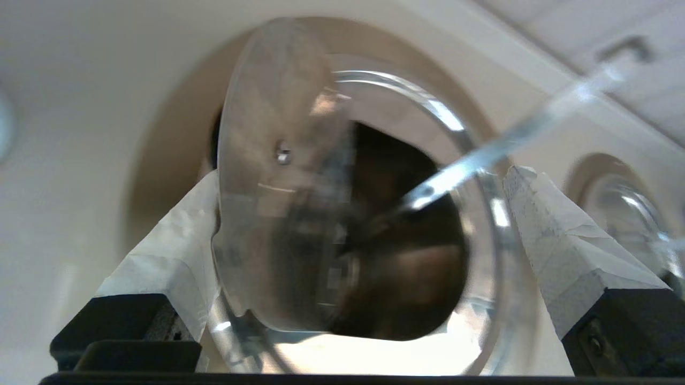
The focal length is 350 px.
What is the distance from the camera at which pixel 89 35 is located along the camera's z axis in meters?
0.168

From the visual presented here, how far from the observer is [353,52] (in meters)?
0.251

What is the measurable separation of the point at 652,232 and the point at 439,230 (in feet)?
1.198

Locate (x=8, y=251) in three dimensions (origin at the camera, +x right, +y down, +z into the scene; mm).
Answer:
(-130, 21, 134)

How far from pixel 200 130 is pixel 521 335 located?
277mm

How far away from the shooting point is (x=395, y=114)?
26.3 cm

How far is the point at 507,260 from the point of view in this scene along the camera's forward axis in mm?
282

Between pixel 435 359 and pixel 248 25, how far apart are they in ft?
0.797

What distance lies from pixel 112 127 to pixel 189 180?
42 millimetres

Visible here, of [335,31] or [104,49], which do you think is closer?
[104,49]

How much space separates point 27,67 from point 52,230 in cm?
7.5

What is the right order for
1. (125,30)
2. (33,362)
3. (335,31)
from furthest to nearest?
(335,31)
(125,30)
(33,362)

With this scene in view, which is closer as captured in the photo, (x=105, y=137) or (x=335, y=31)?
(x=105, y=137)

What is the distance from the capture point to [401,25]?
286mm

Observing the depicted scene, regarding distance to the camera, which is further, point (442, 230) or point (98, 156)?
point (442, 230)

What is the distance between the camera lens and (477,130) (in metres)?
0.304

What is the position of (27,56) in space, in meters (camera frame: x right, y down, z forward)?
(-0.141, -0.063, 0.153)

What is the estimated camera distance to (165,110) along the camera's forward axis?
0.179m

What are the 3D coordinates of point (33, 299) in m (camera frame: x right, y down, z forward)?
(-0.120, 0.040, 0.134)

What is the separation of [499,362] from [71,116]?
0.300m

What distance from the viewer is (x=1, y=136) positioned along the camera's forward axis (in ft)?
0.465

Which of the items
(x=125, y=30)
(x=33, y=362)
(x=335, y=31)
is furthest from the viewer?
(x=335, y=31)

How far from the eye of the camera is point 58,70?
15.8 centimetres
